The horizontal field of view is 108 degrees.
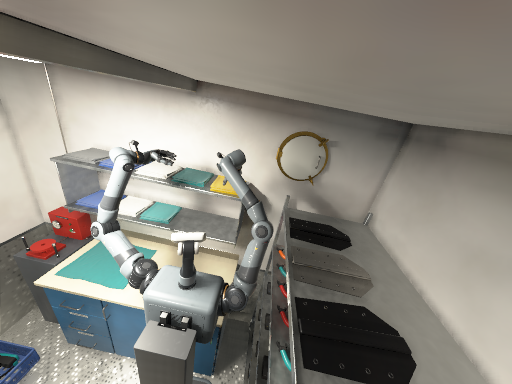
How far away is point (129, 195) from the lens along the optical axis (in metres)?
1.530

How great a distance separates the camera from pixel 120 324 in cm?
139.4

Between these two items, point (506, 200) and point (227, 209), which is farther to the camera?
point (227, 209)

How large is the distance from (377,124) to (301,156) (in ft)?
1.636

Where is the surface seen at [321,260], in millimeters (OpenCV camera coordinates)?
(334, 349, 948)

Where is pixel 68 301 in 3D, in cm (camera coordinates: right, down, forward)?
(-135.1, 78.9, 134.0)

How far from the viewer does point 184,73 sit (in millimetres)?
877

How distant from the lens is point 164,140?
1.349 meters

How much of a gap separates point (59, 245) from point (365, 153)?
8.209ft

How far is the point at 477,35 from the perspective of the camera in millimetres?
122

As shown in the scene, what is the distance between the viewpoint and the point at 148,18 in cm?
21.7

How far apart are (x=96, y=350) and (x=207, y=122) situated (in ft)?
7.340

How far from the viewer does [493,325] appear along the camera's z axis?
60.8 cm

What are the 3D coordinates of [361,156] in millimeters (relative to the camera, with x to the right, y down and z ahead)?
(710, -239, 1251)

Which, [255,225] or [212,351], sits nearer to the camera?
[255,225]

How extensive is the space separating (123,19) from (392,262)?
1382 millimetres

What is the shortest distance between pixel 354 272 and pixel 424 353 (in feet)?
1.062

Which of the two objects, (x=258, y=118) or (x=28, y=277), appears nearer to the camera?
(x=258, y=118)

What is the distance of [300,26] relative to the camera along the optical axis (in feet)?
0.523

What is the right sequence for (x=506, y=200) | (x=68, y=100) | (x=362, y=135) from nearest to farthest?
1. (x=506, y=200)
2. (x=362, y=135)
3. (x=68, y=100)

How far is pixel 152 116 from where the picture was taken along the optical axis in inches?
50.68

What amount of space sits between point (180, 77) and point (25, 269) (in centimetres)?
197.0

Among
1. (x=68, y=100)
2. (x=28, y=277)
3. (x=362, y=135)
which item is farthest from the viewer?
(x=28, y=277)
